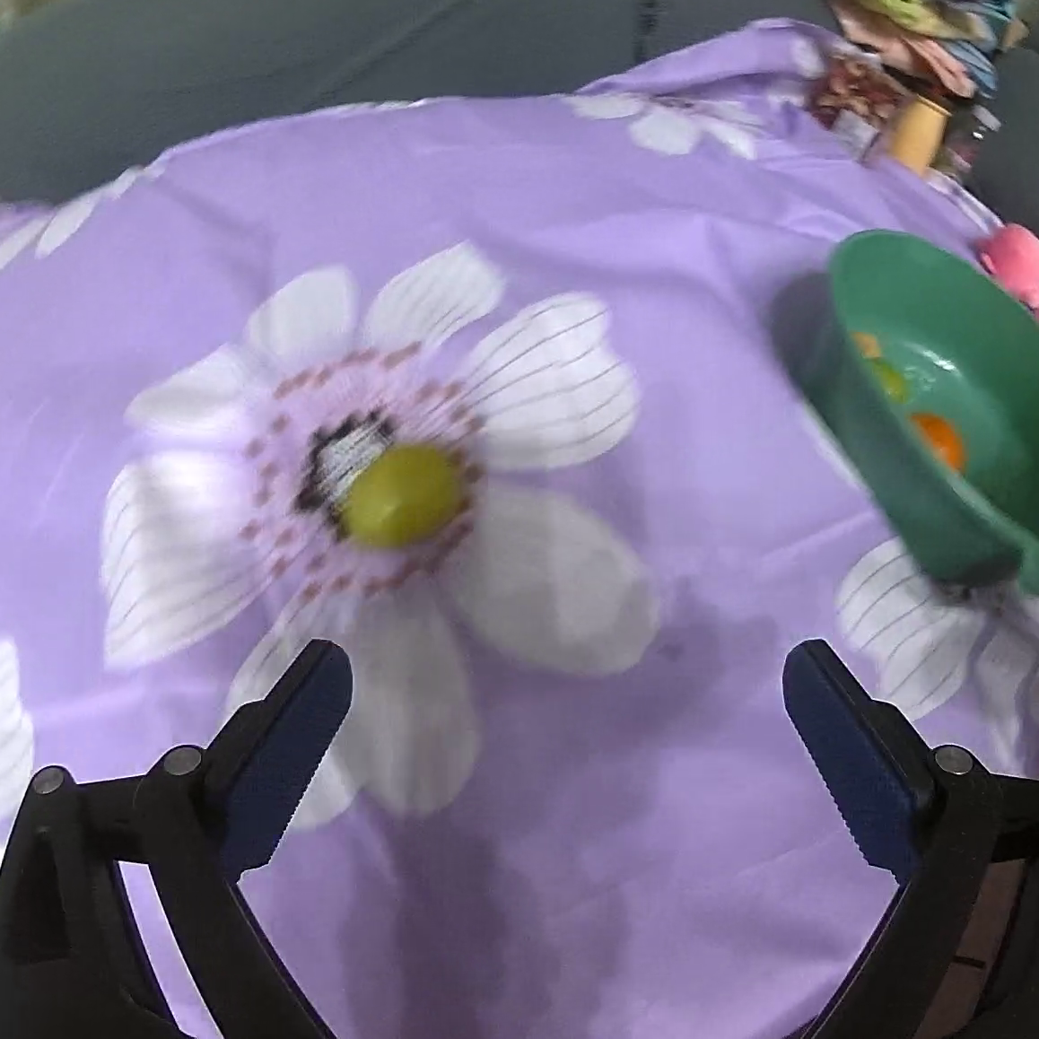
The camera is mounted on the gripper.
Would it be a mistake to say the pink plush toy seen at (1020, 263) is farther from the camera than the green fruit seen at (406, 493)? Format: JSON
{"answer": "no"}
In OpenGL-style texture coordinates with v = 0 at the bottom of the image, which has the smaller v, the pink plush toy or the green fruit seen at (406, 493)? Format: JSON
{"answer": "the green fruit"}
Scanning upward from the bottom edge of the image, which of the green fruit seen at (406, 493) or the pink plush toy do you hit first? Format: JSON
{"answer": "the green fruit"}
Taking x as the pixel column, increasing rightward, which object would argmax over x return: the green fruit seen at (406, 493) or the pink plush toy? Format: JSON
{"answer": "the pink plush toy"}
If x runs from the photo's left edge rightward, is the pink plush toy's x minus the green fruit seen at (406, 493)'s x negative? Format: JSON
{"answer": "no"}
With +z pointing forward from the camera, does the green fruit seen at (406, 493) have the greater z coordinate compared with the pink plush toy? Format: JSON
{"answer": "no"}
